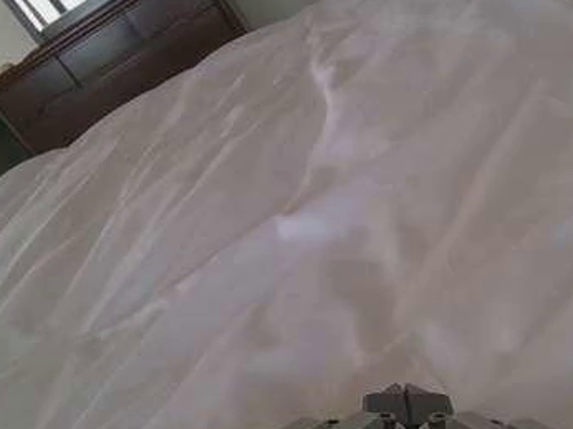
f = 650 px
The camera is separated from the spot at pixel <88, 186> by 96 cm.
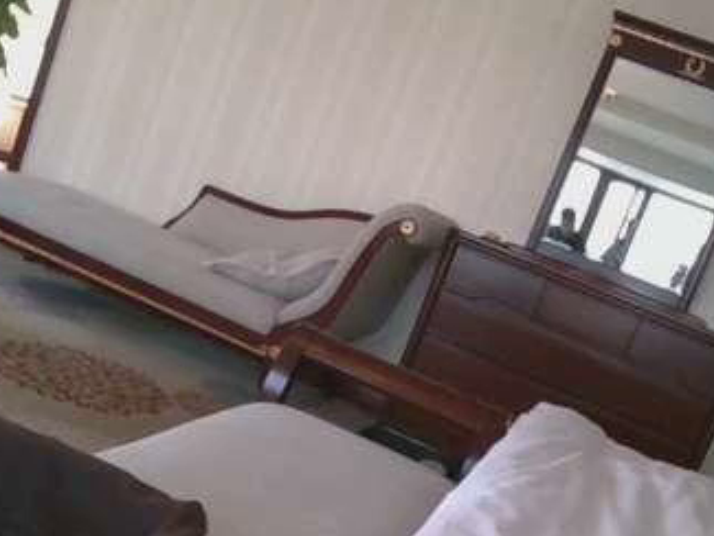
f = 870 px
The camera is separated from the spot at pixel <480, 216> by 361 cm.
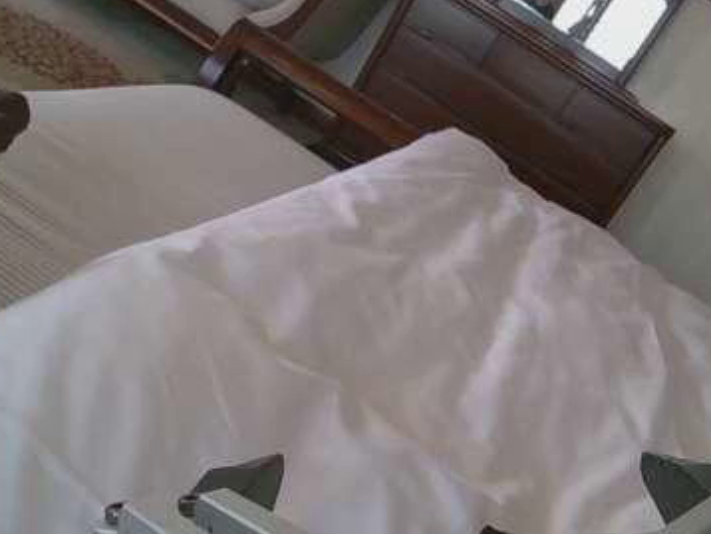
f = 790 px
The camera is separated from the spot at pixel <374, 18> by 340 cm.
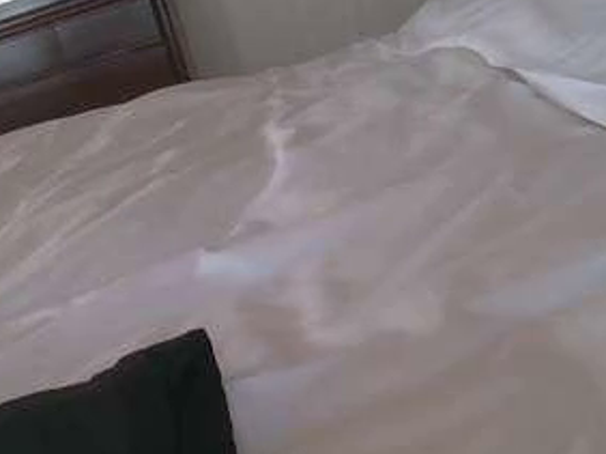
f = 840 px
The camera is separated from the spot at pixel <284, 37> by 358 cm.
